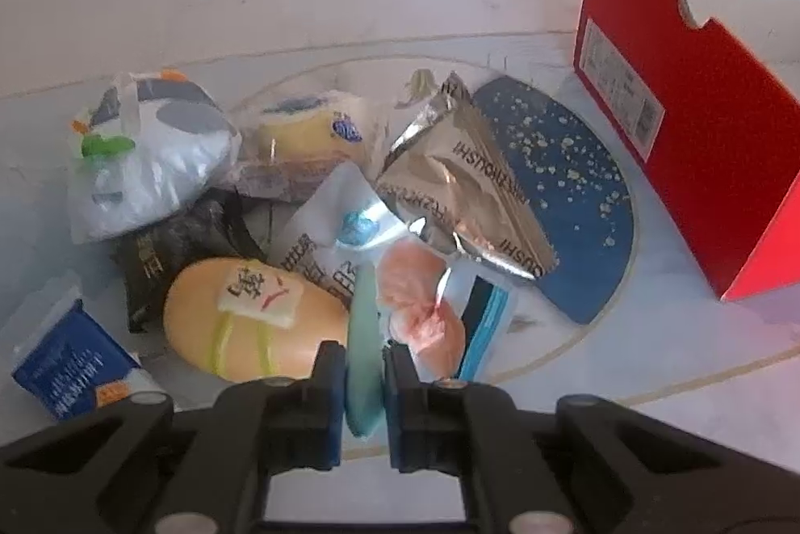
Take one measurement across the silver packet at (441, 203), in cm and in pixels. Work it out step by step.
True size ≈ 4.7 cm
Endpoints: (404, 223), (509, 168)
Size in pixels = √((509 − 404)² + (223 − 168)²) = 119 px
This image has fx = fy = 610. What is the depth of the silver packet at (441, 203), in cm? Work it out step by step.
Depth = focal length × true size ÷ size in pixels = 610 × 4.7 ÷ 119 = 24.1 cm
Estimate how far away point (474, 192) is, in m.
0.226
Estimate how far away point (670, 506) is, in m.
0.056
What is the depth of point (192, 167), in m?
0.248
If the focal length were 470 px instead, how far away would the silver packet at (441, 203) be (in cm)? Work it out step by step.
Depth = focal length × true size ÷ size in pixels = 470 × 4.7 ÷ 119 = 18.6 cm
